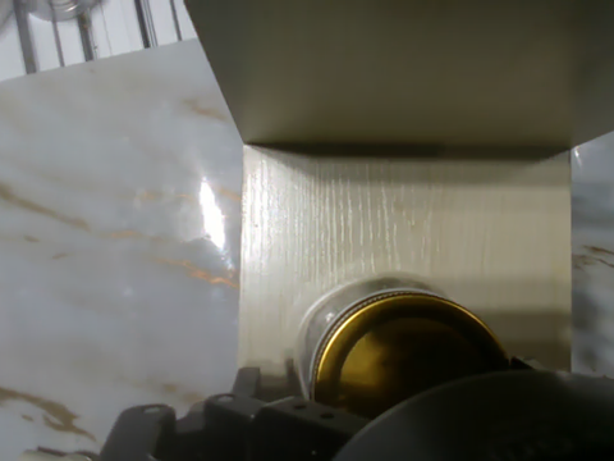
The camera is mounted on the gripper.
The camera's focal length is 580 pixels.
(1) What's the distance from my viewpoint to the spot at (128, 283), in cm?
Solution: approx. 42.1 centimeters
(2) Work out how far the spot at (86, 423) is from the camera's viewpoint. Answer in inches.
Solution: approx. 16.3 inches
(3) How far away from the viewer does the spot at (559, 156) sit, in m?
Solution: approx. 0.303 meters
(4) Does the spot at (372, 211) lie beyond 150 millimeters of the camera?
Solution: yes
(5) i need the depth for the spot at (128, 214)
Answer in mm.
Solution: approx. 425 millimeters
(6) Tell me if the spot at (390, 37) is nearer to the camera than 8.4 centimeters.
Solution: no
